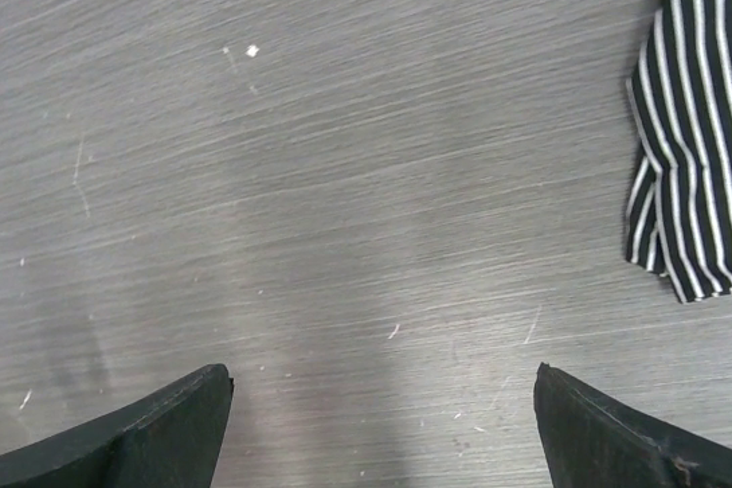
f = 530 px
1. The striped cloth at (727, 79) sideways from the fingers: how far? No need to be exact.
The side-to-side move that centers the gripper on the striped cloth at (727, 79) is 0.18 m right.
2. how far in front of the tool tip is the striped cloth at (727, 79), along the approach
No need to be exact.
In the gripper's forward direction, the gap from the tips to the striped cloth at (727, 79) measures 0.19 m.
